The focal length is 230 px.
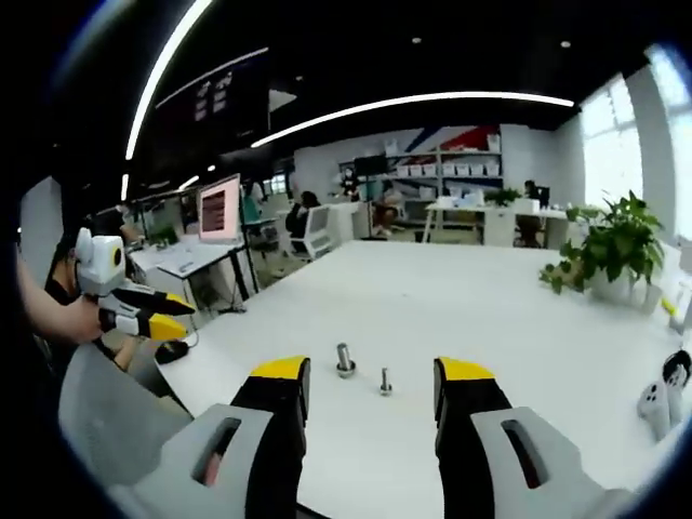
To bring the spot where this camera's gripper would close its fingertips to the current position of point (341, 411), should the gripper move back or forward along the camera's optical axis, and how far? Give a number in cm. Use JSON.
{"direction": "forward", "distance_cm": 17.1}

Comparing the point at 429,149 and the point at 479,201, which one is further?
the point at 429,149

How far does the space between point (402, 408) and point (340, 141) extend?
6.521 meters

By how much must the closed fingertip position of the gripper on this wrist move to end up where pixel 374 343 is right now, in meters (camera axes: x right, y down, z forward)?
(0.012, 0.127, 0.337)

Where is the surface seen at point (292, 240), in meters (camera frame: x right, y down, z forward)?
(-0.794, -0.193, 2.464)

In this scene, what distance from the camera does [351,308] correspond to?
0.615m

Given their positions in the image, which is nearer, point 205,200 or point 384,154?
point 205,200

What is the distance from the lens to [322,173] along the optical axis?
20.140ft

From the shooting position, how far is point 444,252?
102.1 cm

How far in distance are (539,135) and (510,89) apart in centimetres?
161.5

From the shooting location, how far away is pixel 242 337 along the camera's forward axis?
0.494 metres

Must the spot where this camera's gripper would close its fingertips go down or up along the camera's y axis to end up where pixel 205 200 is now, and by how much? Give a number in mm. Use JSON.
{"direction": "up", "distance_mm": 303}

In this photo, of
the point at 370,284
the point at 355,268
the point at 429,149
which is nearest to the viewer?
the point at 370,284

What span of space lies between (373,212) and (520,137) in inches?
158.12

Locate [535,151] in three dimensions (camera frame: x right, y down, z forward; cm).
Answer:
(393.3, -242.5, 370.6)

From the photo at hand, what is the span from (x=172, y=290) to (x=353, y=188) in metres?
4.325

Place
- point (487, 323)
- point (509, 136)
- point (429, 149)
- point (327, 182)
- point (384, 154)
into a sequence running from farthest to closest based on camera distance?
point (327, 182)
point (384, 154)
point (429, 149)
point (509, 136)
point (487, 323)

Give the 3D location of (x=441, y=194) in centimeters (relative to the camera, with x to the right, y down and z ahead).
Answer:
(188.7, -154.4, 516.9)

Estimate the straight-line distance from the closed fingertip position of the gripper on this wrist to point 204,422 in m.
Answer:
0.103

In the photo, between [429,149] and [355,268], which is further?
[429,149]

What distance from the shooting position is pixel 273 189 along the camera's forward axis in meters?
5.663

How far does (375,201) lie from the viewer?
4.685 meters

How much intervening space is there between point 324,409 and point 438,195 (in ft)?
18.201

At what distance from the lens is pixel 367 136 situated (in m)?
5.502

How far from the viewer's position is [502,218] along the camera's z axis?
8.320ft

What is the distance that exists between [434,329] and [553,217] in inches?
135.36

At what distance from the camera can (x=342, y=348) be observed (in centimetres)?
36.0
